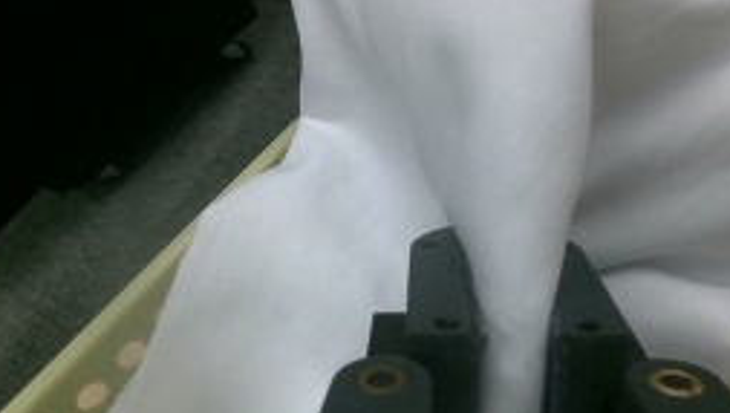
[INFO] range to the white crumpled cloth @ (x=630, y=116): 0.090 m
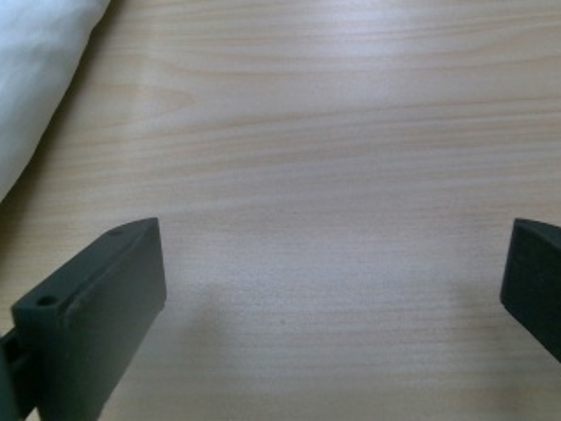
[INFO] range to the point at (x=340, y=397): 0.098 m
